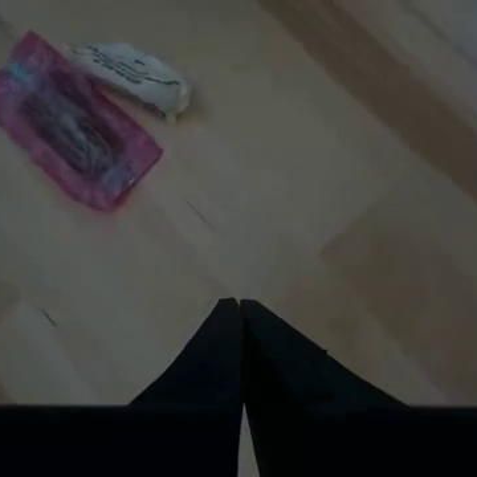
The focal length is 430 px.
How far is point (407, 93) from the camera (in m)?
0.210
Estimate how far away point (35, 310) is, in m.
0.240
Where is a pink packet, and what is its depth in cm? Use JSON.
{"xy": [86, 143], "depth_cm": 23.8}
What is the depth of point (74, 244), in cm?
23.8
